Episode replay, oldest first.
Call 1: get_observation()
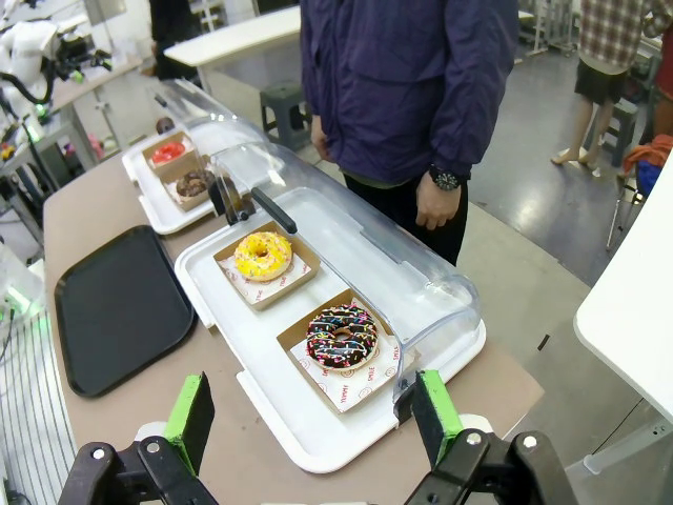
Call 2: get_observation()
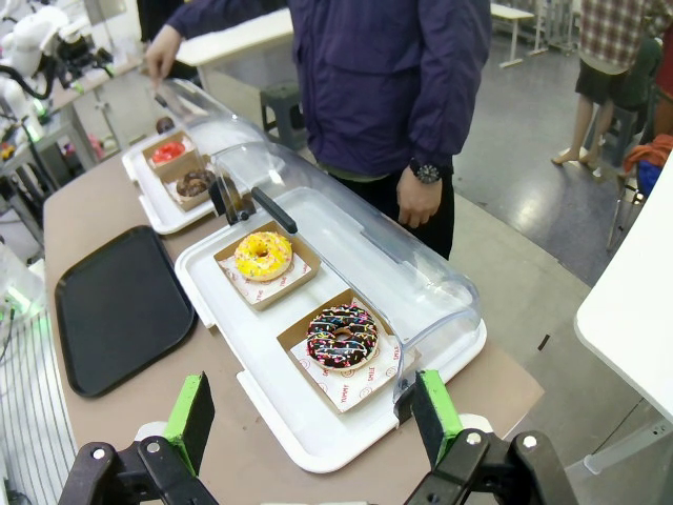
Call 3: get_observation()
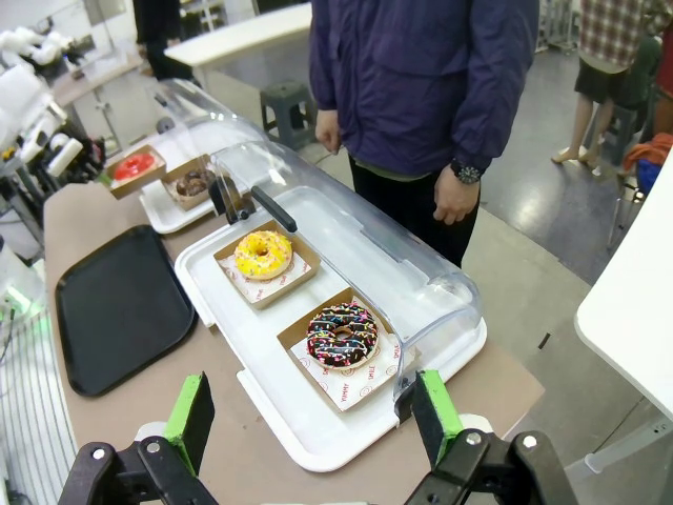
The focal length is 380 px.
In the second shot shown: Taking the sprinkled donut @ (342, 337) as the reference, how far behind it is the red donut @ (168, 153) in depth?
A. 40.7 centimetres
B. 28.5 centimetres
A.
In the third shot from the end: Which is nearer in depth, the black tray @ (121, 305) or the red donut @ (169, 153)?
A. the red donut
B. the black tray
B.
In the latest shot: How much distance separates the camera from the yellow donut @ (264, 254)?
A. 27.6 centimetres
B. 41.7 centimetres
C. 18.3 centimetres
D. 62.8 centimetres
D.
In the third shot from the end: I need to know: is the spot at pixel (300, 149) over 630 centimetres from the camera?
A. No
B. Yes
A.
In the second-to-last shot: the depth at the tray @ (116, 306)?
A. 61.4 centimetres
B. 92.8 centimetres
A.
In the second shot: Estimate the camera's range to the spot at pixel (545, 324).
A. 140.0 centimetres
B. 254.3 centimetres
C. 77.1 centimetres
A.
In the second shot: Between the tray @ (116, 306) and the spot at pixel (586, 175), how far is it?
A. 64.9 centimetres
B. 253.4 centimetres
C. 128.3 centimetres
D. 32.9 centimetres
B.
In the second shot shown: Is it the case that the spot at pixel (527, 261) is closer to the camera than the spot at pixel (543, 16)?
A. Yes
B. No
A.
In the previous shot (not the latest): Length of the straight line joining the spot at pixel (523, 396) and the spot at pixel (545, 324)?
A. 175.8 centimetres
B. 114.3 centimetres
B.
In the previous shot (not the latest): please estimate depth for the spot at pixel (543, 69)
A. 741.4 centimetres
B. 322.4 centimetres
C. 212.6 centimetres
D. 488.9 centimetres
B.
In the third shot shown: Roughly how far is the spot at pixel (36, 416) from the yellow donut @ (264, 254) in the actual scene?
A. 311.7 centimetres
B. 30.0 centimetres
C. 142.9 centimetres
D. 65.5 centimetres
D.
